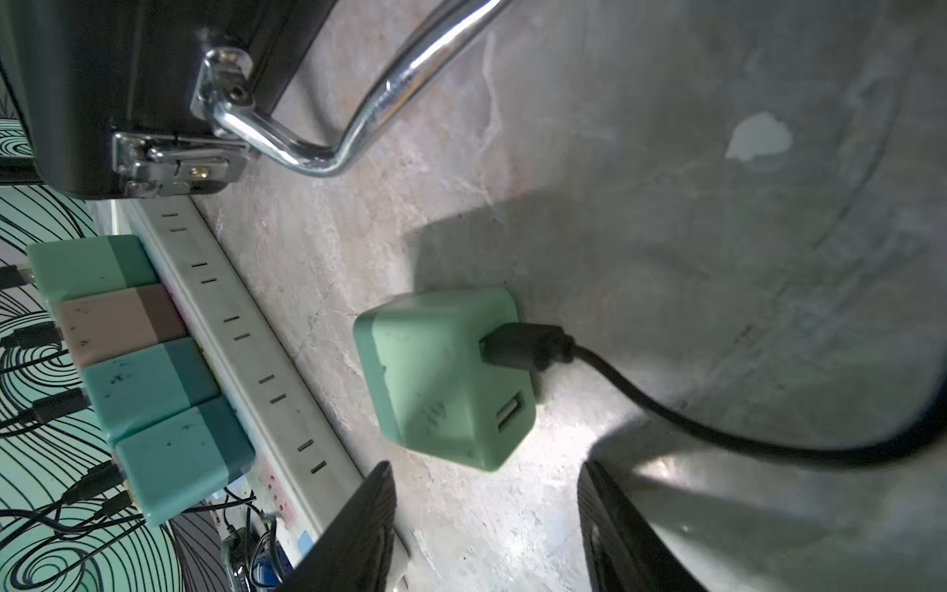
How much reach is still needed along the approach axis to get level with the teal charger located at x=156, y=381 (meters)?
0.078
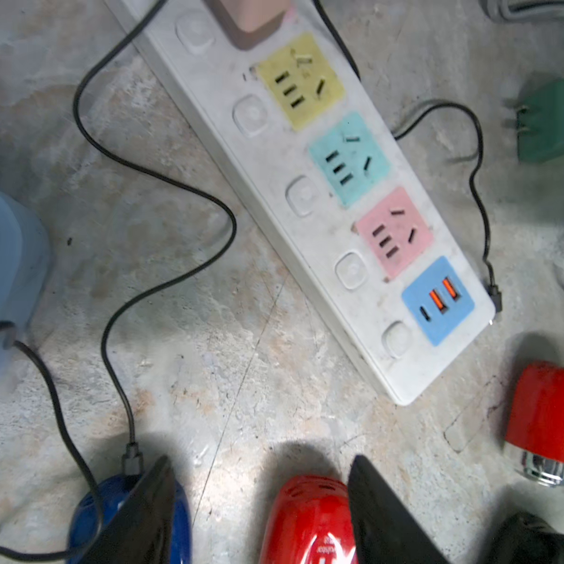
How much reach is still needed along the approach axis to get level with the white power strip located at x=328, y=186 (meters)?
0.098
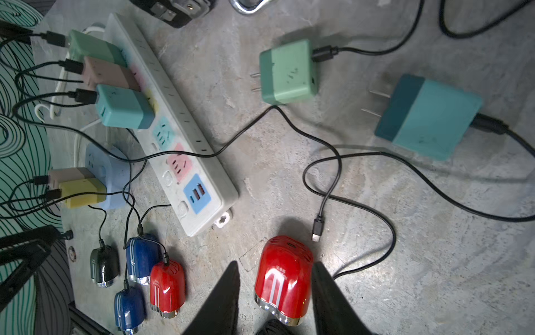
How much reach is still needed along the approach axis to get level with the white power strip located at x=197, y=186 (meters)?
0.117
